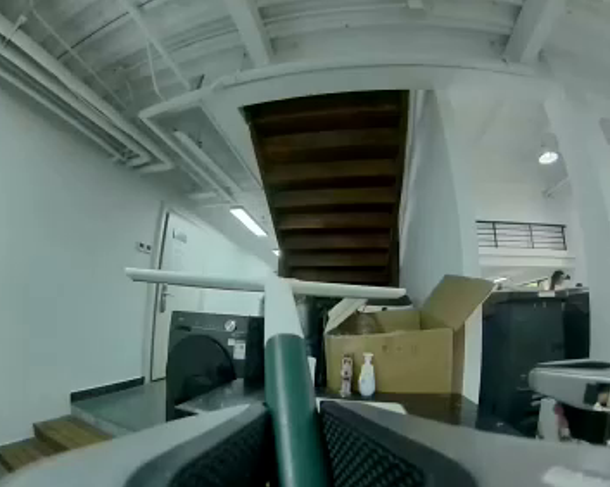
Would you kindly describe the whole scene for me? A gripper holds a T-shaped tool with a green handle and a pale crossbar in a white-walled indoor space. Behind it are a dark front-loading washing machine, an open cardboard box and a couple of small bottles. The underside of a dark staircase rises above, with a door on the left and dark cabinet-like units on the right.
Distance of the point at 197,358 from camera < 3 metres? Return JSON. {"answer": true}
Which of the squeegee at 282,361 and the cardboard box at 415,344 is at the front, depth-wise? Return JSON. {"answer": "squeegee"}
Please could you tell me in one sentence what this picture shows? The picture shows a gripper holding a green-handled, T-shaped tool in front of a washing machine and an open cardboard box, beneath a staircase.
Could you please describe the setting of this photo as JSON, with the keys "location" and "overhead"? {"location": "indoor area with white walls", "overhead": "underside of a dark staircase and a white ceiling with exposed pipes"}
